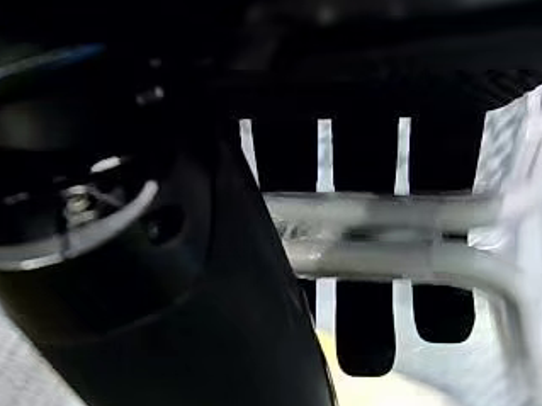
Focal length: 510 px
Seen from the camera, point 46,352 lies at a depth of 63 millimetres.
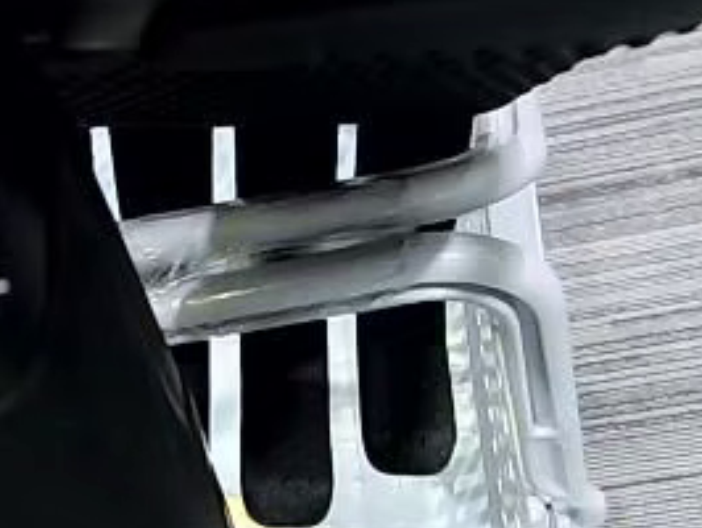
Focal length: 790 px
Seen from the camera, point 83,331 lies at a depth of 60 millimetres.
